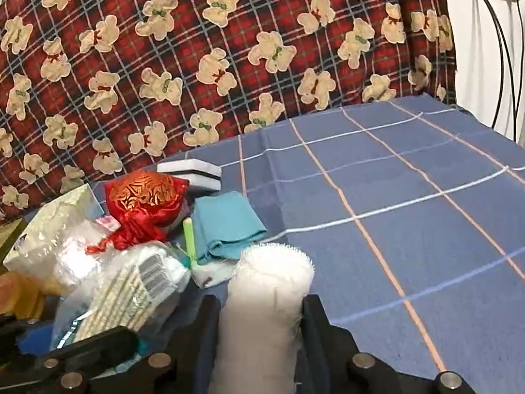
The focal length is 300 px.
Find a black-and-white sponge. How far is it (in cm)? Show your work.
Position in the image: (190, 172)
Opposite edges: (188, 158), (192, 197)
Apparent size = sqrt((192 - 188)^2 + (197 - 158)^2) = 39 px
Actual size ≈ 4.1 cm
Distance from the camera = focal length * actual size / apparent size = 300 * 4.1 / 39 = 31.5 cm
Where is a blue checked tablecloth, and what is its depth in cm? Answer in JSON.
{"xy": [449, 242], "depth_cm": 18.7}
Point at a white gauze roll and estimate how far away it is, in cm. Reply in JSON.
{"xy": [262, 329], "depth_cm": 10.6}
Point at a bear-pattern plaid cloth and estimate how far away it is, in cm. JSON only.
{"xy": [158, 14], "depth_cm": 34.7}
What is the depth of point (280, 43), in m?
0.403
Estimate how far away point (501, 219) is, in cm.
18.3
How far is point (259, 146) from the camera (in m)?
0.416
